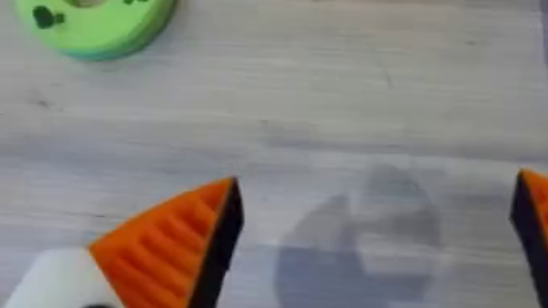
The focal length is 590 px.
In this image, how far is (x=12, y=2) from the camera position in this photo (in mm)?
386

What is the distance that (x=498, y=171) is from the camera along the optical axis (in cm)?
32.1

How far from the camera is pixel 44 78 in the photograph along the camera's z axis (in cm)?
37.7

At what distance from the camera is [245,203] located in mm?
347

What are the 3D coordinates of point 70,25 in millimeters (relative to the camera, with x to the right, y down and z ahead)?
(-112, -73, 355)

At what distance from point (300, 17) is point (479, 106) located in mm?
117

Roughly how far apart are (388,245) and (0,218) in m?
0.225

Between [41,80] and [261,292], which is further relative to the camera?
[41,80]

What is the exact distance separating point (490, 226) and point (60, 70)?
267mm

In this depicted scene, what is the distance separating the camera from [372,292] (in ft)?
1.079

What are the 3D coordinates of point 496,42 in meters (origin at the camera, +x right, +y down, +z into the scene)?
(0.129, -0.065, 0.328)

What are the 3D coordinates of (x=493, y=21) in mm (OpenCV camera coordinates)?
(127, -77, 330)

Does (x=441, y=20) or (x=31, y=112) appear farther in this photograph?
(x=31, y=112)

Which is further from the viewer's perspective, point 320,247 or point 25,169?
point 25,169

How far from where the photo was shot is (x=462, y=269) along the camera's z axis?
320 millimetres

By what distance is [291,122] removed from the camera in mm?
347

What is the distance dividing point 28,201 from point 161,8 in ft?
0.447

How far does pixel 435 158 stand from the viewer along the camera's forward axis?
329 mm

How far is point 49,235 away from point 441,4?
10.42 inches

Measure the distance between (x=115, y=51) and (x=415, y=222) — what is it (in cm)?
19.8

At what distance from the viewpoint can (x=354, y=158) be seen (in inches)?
13.29
